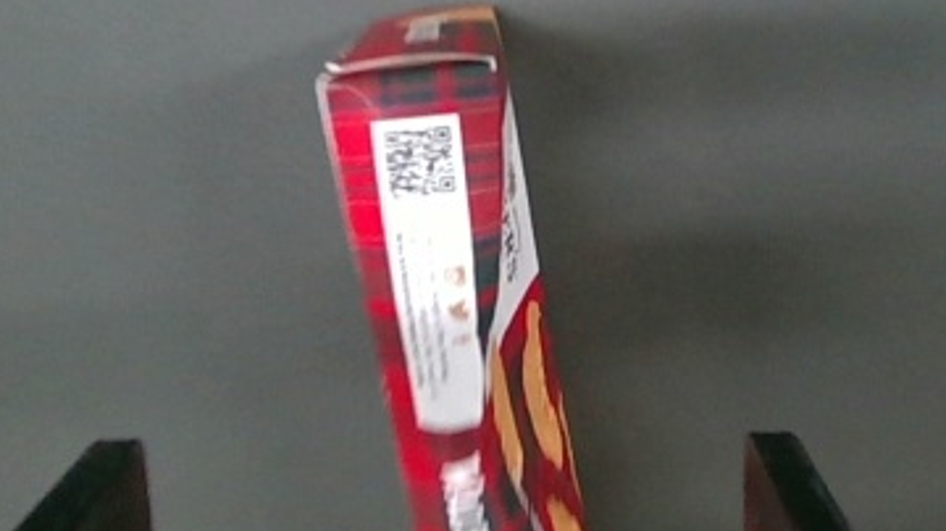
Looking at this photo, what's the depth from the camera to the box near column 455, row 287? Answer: 0.223 m
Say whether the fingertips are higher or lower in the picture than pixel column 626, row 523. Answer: higher
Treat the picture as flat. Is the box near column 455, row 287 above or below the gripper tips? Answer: above
